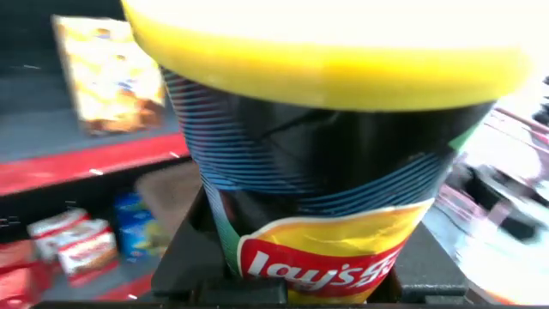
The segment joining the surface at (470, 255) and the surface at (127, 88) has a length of 1.78 m.
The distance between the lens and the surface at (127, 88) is 0.43 m.
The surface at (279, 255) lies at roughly 0.06 m from the camera.
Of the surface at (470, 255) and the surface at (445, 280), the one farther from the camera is the surface at (470, 255).
